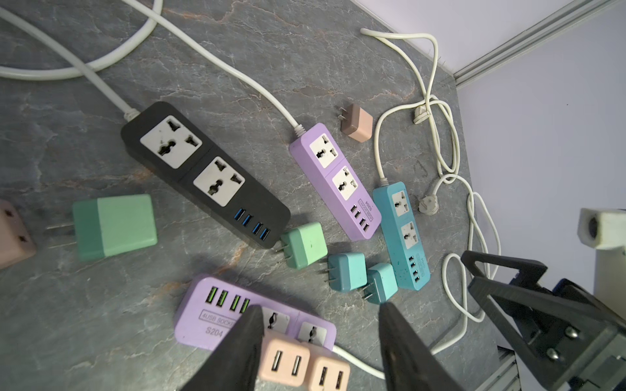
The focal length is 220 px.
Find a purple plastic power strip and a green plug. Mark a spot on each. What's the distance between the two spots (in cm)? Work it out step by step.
Purple plastic power strip: at (355, 212), depth ≈ 29.7 cm
Green plug: at (114, 222), depth ≈ 16.6 cm
Difference across the image ≈ 20.6 cm
Depth difference = 29.7 - 16.6 = 13.1 cm
Distance = sqrt(difference across the image^2 + depth difference^2) = sqrt(20.6^2 + 13.1^2) = 24.4 cm
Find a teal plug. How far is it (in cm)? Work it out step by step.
Pixel: (346, 265)
Edge pixels: (328, 274), (365, 270)
Span in pixels = sqrt((365 - 328)^2 + (274 - 270)^2) = 37 px
True span ≈ 5.0 cm
Depth = focal length * true span / span in pixels = 220 * 5.0 / 37 = 29.7 cm
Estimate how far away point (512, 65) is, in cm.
59.0
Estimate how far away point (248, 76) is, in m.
0.279
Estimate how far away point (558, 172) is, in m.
0.511
